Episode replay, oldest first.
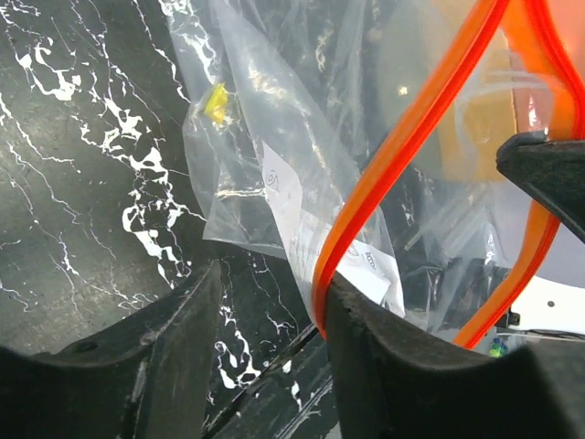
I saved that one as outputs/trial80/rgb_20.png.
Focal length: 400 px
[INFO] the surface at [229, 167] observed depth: 38 cm
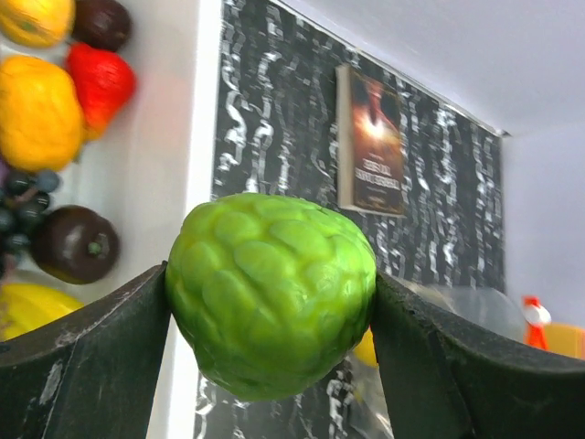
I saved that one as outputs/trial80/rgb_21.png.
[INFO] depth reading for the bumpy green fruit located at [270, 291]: 11 cm
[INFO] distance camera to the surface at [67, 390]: 7 cm
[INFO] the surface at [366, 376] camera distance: 56 cm
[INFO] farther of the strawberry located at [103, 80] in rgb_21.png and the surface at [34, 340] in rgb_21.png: the strawberry located at [103, 80] in rgb_21.png
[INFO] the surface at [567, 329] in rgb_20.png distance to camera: 42 cm
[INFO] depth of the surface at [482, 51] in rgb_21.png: 66 cm
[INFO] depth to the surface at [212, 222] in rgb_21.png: 12 cm
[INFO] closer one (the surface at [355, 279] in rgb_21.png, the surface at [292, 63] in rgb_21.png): the surface at [355, 279] in rgb_21.png
